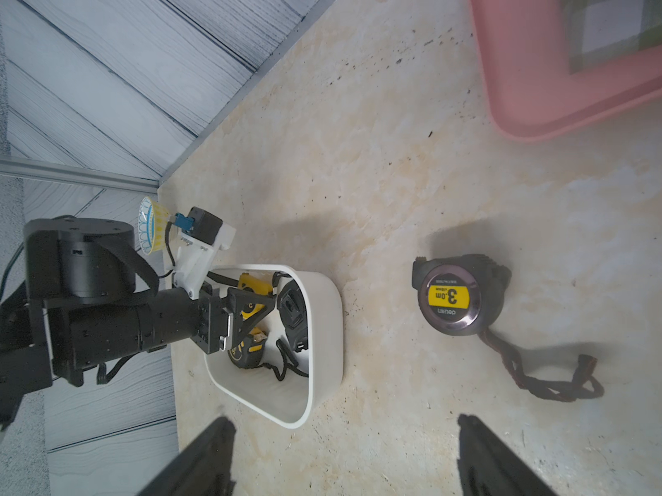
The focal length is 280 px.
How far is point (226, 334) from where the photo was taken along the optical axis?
31.7 cm

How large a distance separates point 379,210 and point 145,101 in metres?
0.48

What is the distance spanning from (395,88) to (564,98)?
145 millimetres

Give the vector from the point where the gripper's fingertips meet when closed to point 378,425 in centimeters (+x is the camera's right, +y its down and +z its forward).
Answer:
(4.6, 12.5, 20.0)

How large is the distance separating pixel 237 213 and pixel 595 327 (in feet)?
1.56

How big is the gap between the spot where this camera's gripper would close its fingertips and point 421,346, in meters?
0.19

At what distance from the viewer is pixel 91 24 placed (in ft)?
1.31

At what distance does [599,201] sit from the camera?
6.92 inches

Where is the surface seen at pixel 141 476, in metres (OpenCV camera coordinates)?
(-0.455, 0.513, 0.673)

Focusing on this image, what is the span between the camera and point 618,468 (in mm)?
164

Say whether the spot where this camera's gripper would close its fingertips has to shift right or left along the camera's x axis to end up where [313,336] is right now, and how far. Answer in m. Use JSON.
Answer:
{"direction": "left", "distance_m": 0.023}

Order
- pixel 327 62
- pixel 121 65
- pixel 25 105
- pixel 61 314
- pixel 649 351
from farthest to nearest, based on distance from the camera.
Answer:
pixel 25 105 → pixel 121 65 → pixel 327 62 → pixel 61 314 → pixel 649 351

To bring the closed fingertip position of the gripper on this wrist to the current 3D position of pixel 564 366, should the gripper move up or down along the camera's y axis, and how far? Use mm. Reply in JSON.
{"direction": "down", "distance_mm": 23}

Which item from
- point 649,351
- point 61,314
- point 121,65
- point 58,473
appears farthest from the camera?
point 58,473

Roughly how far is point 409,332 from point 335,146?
21.5cm

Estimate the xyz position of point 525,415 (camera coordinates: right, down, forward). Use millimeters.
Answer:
(151, 121, 201)

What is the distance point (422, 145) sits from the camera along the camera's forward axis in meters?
0.26

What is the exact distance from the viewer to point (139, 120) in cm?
56.8

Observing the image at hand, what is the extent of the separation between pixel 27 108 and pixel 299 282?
59.5 cm

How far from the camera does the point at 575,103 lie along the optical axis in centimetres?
18.4

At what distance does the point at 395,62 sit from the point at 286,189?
0.20 m

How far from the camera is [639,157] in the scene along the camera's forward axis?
0.16 metres

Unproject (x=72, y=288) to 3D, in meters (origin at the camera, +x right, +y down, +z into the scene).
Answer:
(-0.200, 0.030, 0.229)

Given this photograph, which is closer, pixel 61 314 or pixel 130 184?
pixel 61 314

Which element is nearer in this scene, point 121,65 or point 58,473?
point 121,65

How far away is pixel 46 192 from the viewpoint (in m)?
0.66

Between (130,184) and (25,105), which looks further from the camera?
(130,184)
